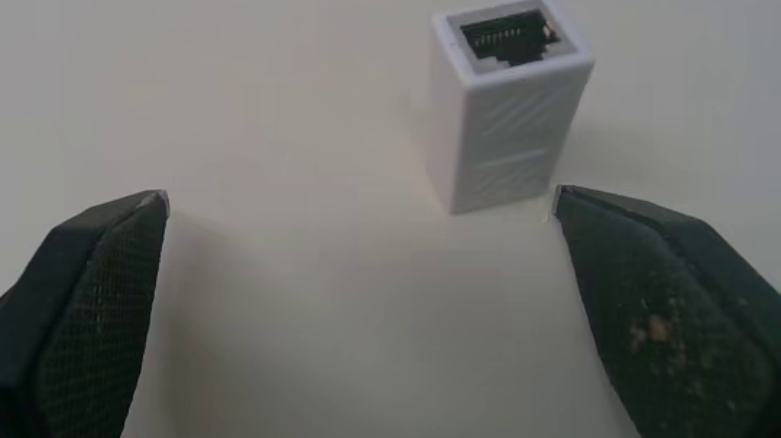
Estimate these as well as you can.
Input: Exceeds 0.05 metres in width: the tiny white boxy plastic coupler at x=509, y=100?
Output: no
